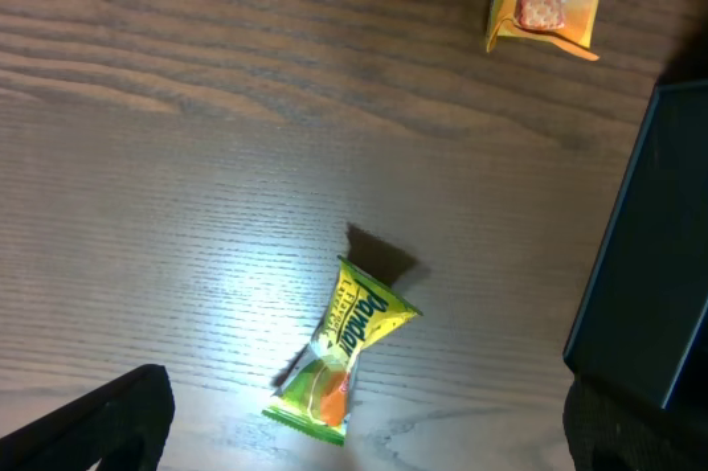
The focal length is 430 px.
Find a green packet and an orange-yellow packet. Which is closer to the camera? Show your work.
Green packet: at (367, 311), depth ≈ 23.8 cm
Orange-yellow packet: at (564, 31), depth ≈ 21.1 cm
Depths: 21.1 < 23.8
Answer: orange-yellow packet
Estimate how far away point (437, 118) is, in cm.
24.5
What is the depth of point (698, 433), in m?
0.065
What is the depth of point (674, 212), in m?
0.222
